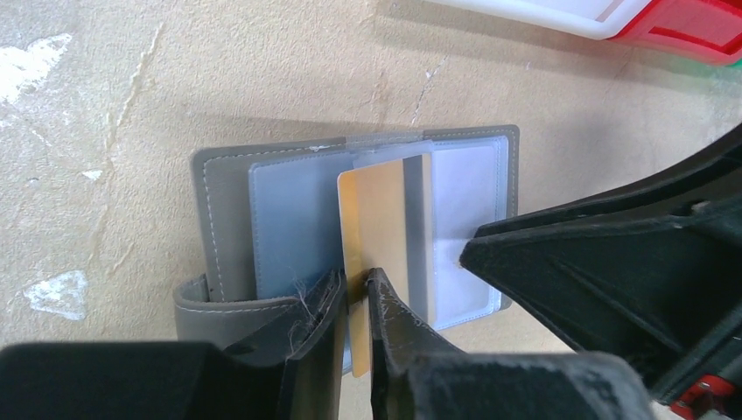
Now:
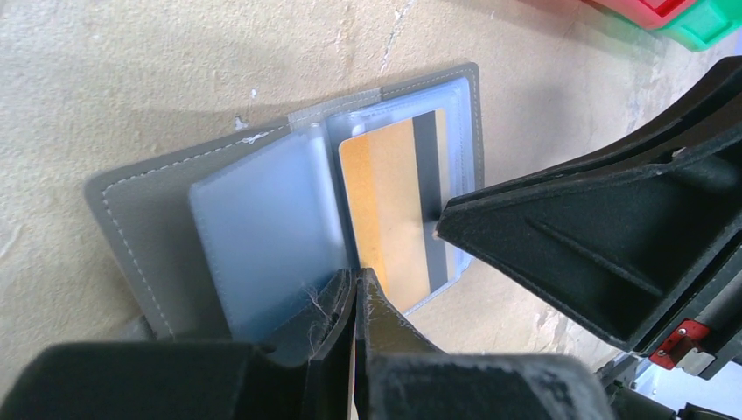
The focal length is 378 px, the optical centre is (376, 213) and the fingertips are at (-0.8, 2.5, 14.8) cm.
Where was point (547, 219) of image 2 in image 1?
[566, 259]
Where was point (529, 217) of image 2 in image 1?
[549, 256]
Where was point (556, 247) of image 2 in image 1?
[576, 287]
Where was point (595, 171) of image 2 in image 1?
[616, 214]
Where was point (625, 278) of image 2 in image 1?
[643, 329]
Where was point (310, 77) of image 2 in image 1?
[346, 132]
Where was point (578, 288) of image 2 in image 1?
[599, 330]
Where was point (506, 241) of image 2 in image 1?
[525, 276]
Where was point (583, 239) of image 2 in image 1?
[604, 282]
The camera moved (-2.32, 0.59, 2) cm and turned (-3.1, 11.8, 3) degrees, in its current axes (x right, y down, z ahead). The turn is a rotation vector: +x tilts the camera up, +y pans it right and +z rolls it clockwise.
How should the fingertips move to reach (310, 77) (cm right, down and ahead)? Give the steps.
In image 1: (346, 132)
Lens distortion: small
Without the rotation = (346, 132) rotated by (3.1, -11.8, -3) degrees = (259, 110)
Shift in x = 259 - 310 = -51 px
Pixels from centre = 259 - 376 = -117 px
Depth = (focal length · move right - pixels from centre · move ahead) / shift = (378 · (-2.32) - (-117) · 2) / (-51) = (-876.96 - (-234)) / (-51) = -642.96 / (-51) = 12.6 cm
Right of the camera = (x - centre x) · depth / focal length = (310 - 376) · 12.6 / 378 = -2.2 cm
Down from the camera = (y - centre y) · depth / focal length = (77 - 213) · 12.6 / 378 = -4.5 cm
From the fingertips = (right, down, depth) - fingertips = (-2.2, -4.5, 12.6) - (-0.8, 2.5, 14.8) = (-1.4, -7.0, -2.2) cm
Between the fingers? no
